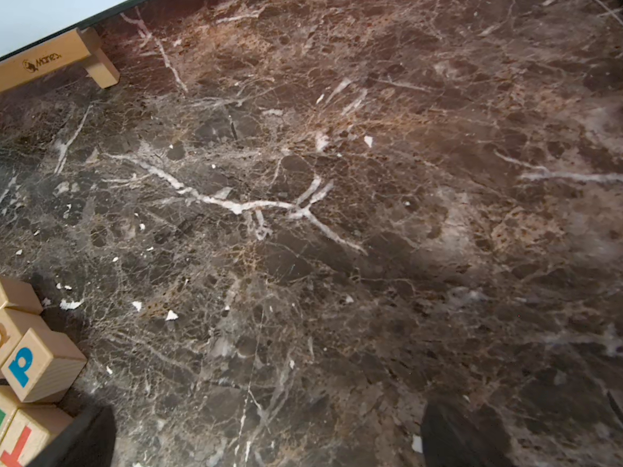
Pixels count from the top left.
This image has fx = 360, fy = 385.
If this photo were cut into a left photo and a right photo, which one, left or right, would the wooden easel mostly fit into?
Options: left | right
left
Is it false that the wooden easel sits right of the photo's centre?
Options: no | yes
yes
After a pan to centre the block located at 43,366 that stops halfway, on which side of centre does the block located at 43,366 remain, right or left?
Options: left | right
left
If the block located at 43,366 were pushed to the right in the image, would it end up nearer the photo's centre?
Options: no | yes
yes
